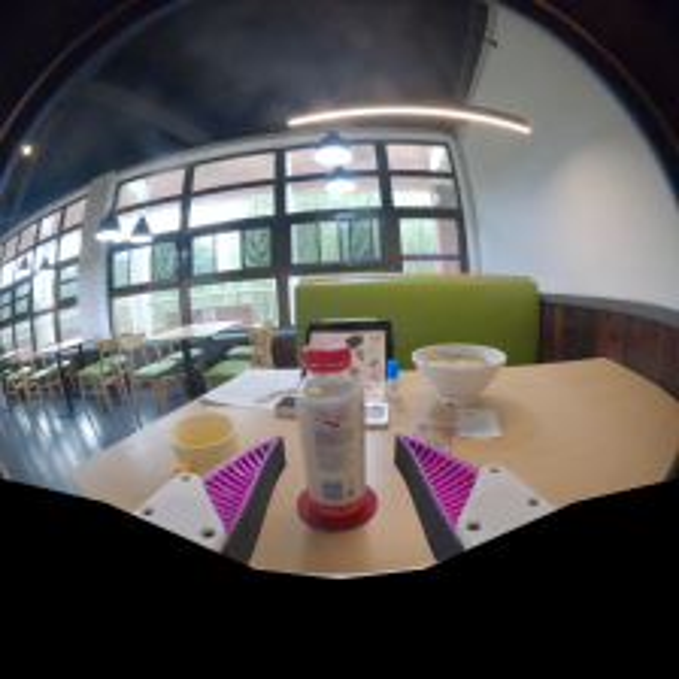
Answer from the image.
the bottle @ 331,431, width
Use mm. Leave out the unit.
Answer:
51
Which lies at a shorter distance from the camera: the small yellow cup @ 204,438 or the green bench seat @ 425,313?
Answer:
small yellow cup
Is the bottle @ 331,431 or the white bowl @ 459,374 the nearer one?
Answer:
bottle
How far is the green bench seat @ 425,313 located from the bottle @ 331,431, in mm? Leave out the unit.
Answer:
1135
